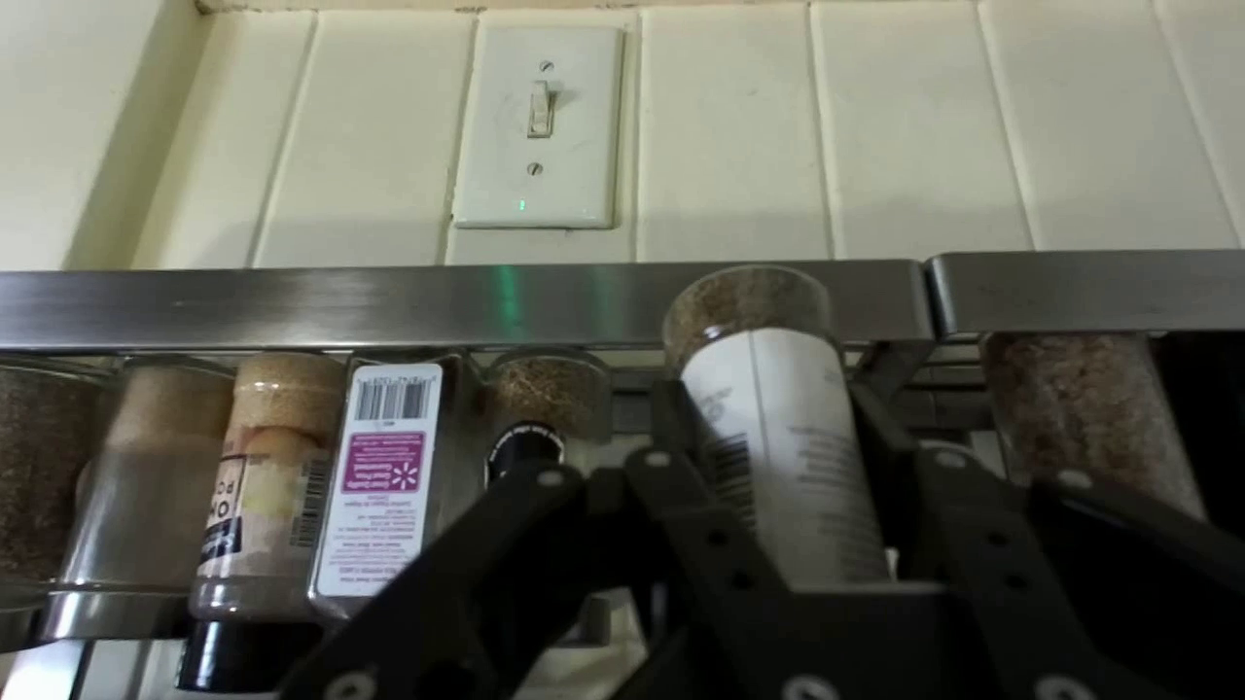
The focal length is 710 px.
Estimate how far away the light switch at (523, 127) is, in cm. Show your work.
True size ≈ 7.2 cm
Opposite edges: (464, 124), (616, 132)
Apparent size = √((616 - 464)² + (132 - 124)²) = 152 px
Depth = focal length × true size / apparent size = 710 × 7.2 / 152 = 33.6 cm
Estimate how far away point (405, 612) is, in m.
0.089
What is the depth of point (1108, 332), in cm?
18.8
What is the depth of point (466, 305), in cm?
19.8
